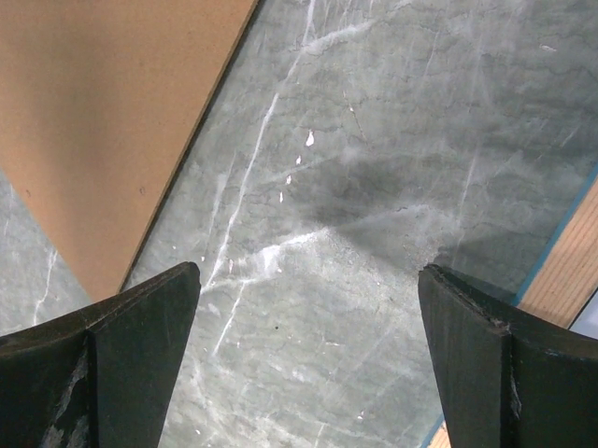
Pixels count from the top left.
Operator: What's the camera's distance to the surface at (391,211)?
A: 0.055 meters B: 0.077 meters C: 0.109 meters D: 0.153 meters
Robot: D
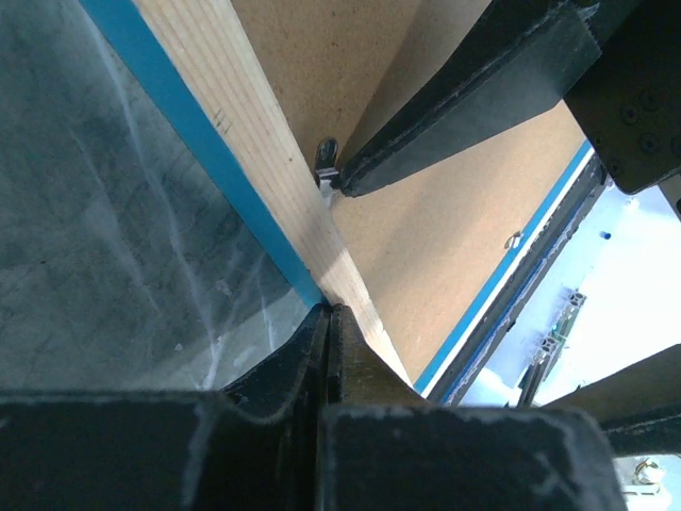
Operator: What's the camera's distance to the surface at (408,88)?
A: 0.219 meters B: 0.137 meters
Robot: B
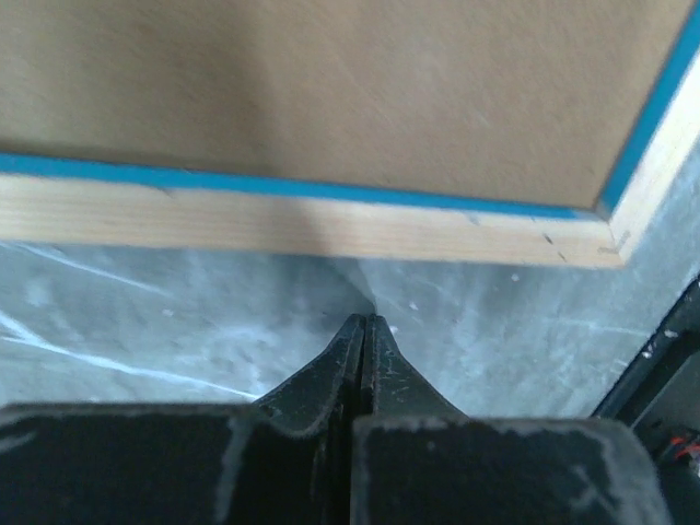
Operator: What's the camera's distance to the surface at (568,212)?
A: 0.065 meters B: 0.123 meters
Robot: B
